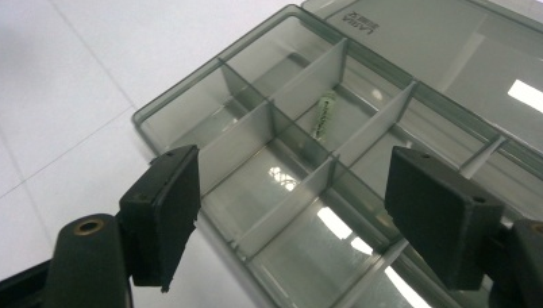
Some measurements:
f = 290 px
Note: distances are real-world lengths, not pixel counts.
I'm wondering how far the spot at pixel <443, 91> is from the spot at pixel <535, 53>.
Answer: It comes to 74 mm.
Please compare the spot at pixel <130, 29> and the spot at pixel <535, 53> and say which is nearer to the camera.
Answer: the spot at pixel <535, 53>
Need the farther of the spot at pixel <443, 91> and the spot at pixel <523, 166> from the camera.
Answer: The spot at pixel <443, 91> is further.
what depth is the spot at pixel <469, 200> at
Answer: About 66 mm from the camera.
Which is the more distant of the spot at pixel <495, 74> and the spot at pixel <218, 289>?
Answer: The spot at pixel <495, 74> is more distant.
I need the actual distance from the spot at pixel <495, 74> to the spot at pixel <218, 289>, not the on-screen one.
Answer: Best guess: 229 mm.
